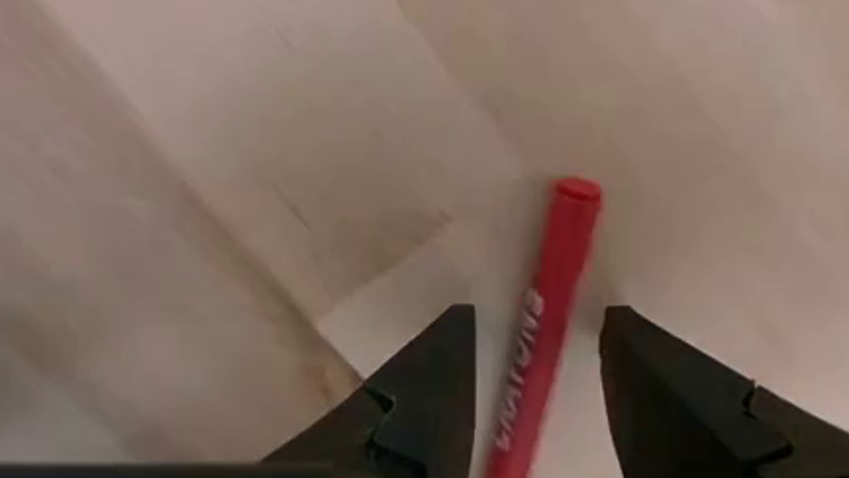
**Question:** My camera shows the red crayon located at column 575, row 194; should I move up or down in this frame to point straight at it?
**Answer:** Up.

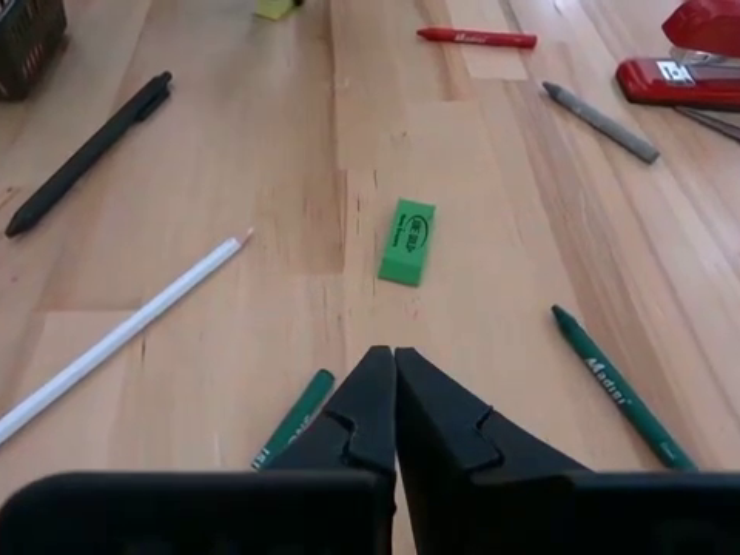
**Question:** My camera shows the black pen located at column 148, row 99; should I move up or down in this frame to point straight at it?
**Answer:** Up.

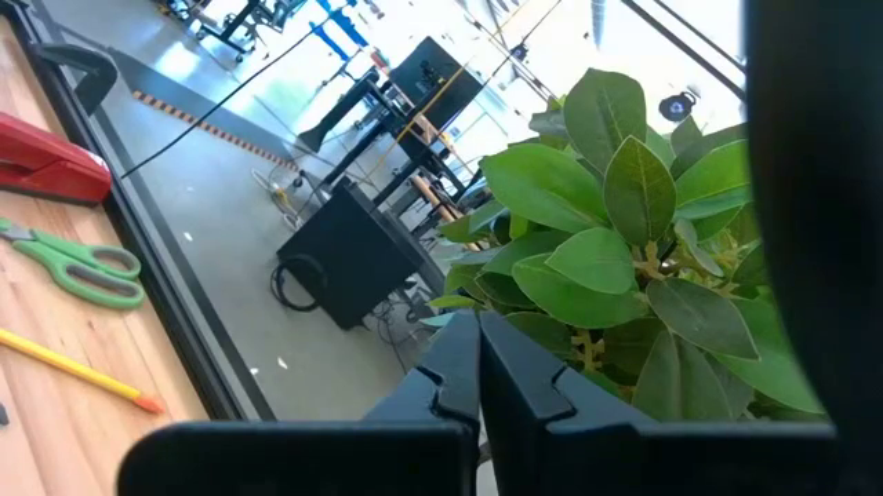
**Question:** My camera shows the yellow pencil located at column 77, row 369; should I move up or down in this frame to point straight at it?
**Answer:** Down.

